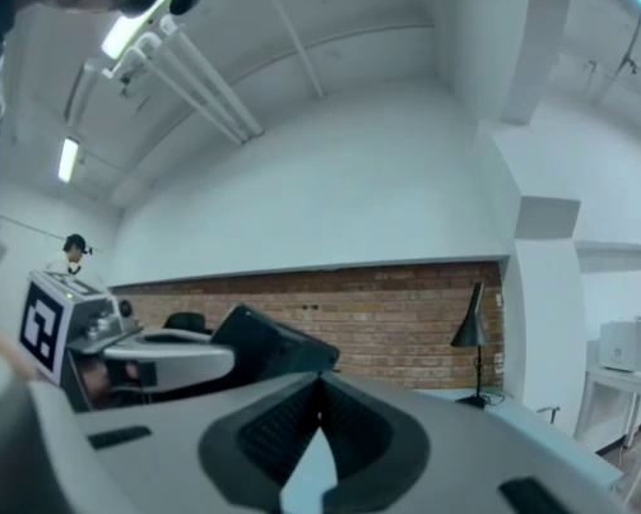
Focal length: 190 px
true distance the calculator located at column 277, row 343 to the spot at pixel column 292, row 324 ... 103.4 cm
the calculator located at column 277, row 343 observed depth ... 15.2 cm
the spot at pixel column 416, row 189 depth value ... 96.2 cm
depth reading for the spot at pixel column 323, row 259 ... 102.7 cm
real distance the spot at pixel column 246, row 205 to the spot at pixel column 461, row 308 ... 153.6 cm
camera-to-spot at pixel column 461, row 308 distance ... 82.7 cm
